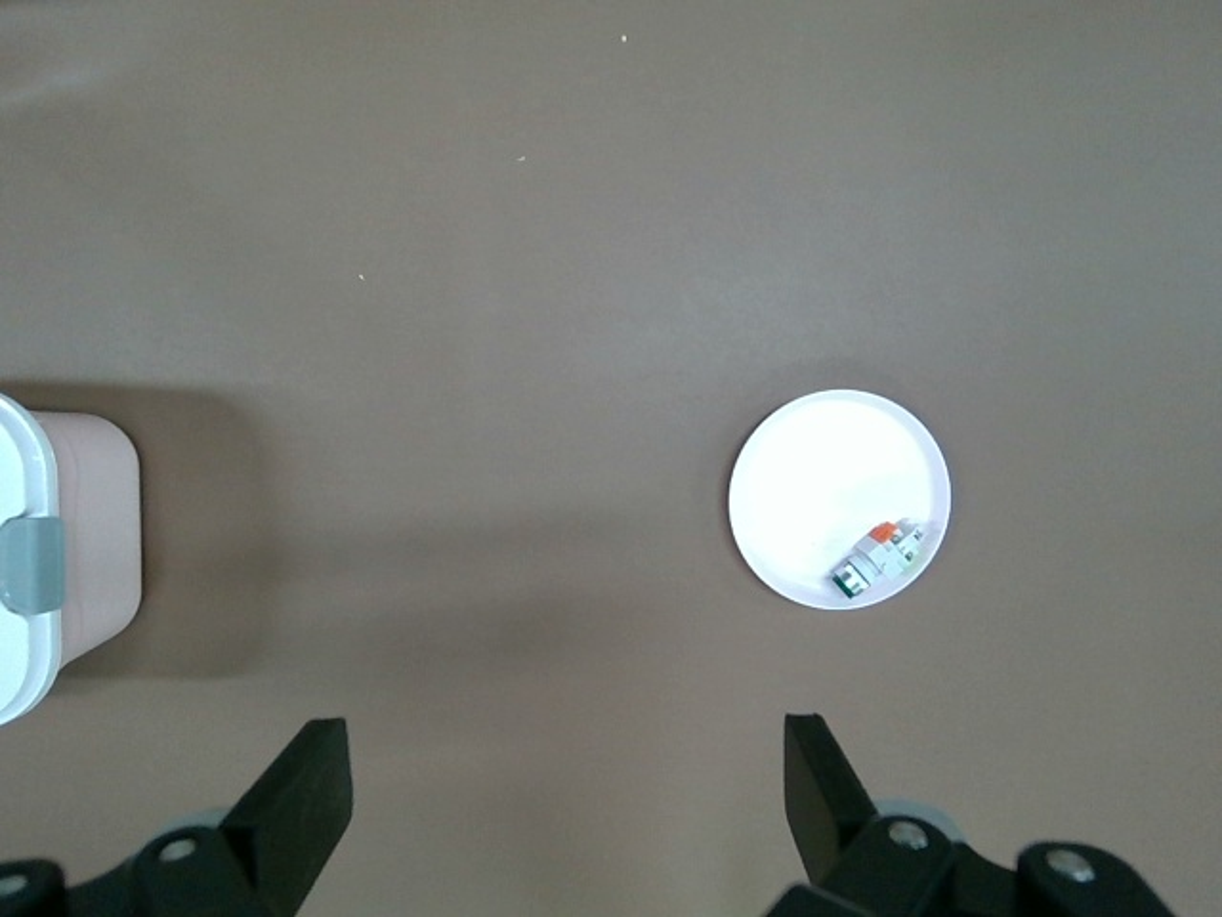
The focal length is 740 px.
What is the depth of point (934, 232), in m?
0.614
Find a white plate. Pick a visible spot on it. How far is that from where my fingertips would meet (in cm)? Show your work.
Where the fingertips would meet: pixel (567, 730), depth ≈ 16.4 cm
White plate: pixel (842, 463), depth ≈ 62.5 cm
Forward = object depth − fingertip depth = 62.5 − 16.4 = 46.1 cm
Right of the fingertips ≈ 20.3 cm
Down from the fingertips ≈ -5.8 cm
Total distance = √(forward² + right² + down²) = √(46.1² + 20.3² + (-5.8)²) = 50.7 cm
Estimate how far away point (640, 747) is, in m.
0.655
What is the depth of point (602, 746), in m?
0.656
